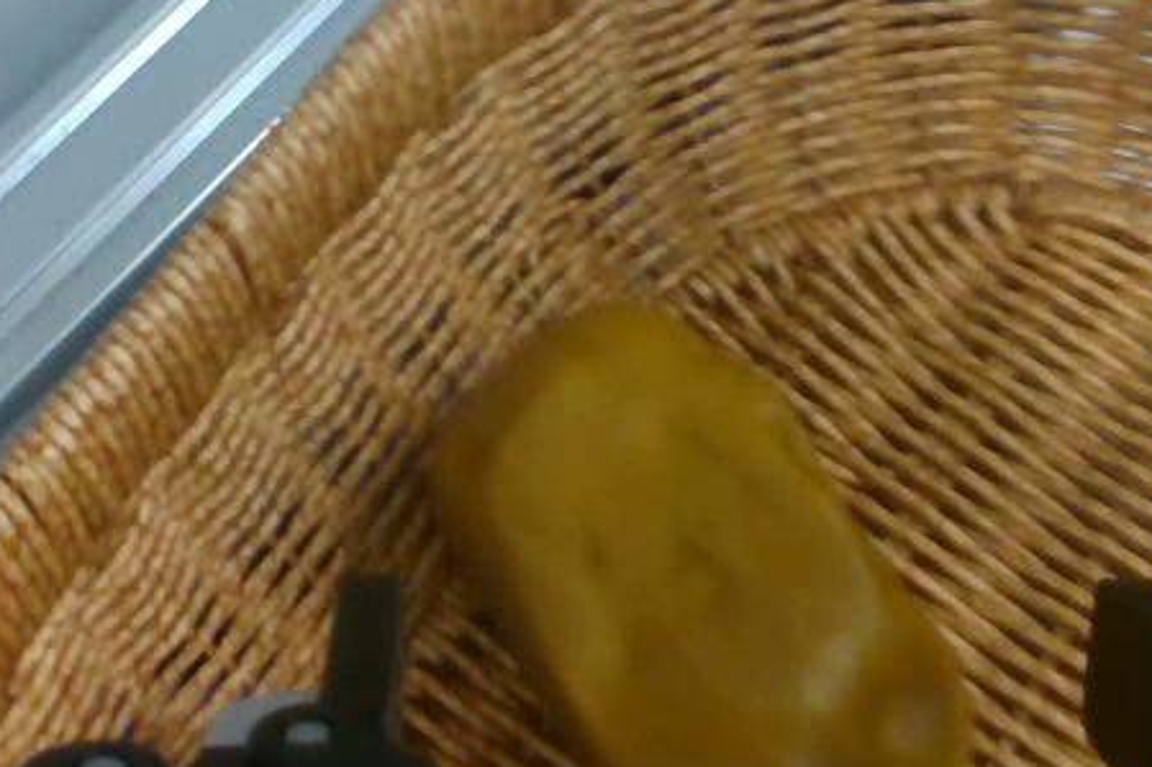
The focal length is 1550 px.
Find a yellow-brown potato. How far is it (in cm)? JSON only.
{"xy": [742, 668], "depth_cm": 21.4}
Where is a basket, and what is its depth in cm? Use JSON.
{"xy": [889, 70], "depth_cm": 28.4}
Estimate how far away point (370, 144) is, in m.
0.236
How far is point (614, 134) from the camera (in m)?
0.274
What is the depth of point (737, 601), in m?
0.218
